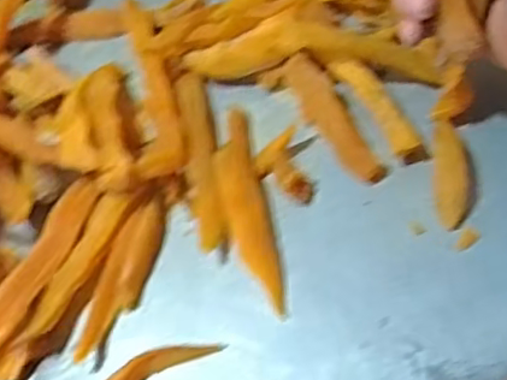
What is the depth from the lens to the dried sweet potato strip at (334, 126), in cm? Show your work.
Edge pixels: (293, 56), (369, 183)
True size across the line of sight ≈ 7.9 cm
Size in the image = √((369 - 293)² + (183 - 56)²) = 148 px
Focal length ≈ 720 px
Depth = focal length × true size / size in the image = 720 × 7.9 / 148 = 38.4 cm
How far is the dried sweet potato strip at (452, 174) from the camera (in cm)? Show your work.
Edge pixels: (449, 121), (449, 230)
True size across the line of sight ≈ 5.5 cm
Size in the image = 230 - 121 = 109 px
Depth = focal length × true size / size in the image = 720 × 5.5 / 109 = 36.3 cm
